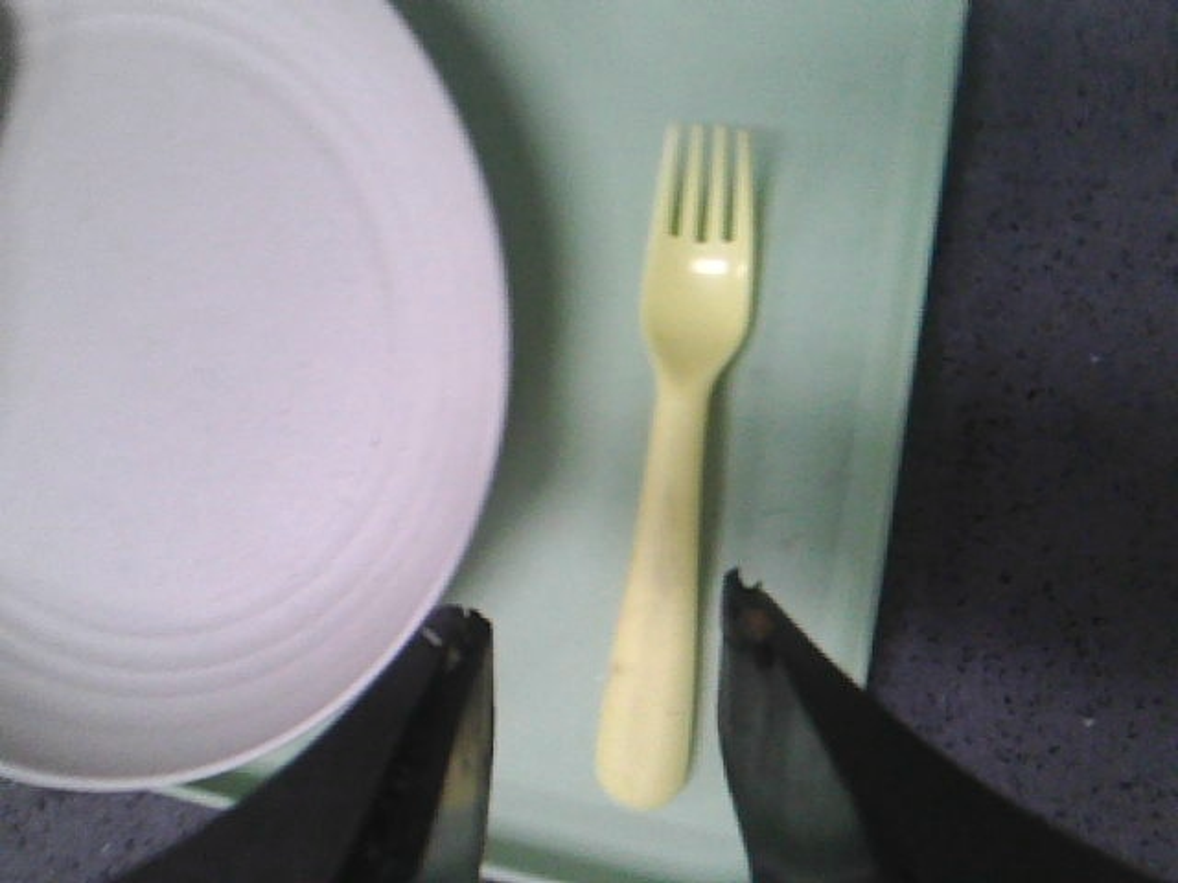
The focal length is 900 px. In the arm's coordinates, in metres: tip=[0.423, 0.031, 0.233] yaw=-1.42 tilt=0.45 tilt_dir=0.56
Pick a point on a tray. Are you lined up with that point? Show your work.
Tray: pixel (565, 87)
Where the gripper would land: (687, 570)
Offset right in the picture ≈ -0.026 m
Offset up in the picture ≈ 0.121 m
Picture right, in the arm's axes = (cos(yaw), sin(yaw)) = (cos(-1.42), sin(-1.42)) = (0.150, -0.989)
Picture up, in the arm's axes = (-sin(yaw), cos(yaw)) = (0.989, 0.150)
Move = offset right · picture right + offset up · picture up = -0.026 · (0.150, -0.989) + 0.121 · (0.989, 0.150) = (0.116, 0.044) m
Target = tip + move = (0.423, 0.031) + (0.116, 0.044) = (0.539, 0.075) m
Length of the move = √(0.116² + 0.044²) = 0.124 m
Lined up (within 0.02 m)? 0.124 ≥ 0.02, so no
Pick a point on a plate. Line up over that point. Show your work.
Plate: pixel (254, 308)
Where the gripper would land: (687, 570)
Offset right in the picture ≈ -0.115 m
Offset up in the picture ≈ 0.071 m
Picture right, in the arm's axes = (cos(yaw), sin(yaw)) = (cos(-1.42), sin(-1.42)) = (0.150, -0.989)
Picture up, in the arm's axes = (-sin(yaw), cos(yaw)) = (0.989, 0.150)
Move = offset right · picture right + offset up · picture up = -0.115 · (0.150, -0.989) + 0.071 · (0.989, 0.150) = (0.053, 0.124) m
Target = tip + move = (0.423, 0.031) + (0.053, 0.124) = (0.476, 0.155) m
Length of the move = √(0.053² + 0.124²) = 0.135 m
Lined up before the move (within 0.02 m)? 0.135 ≥ 0.02, so no
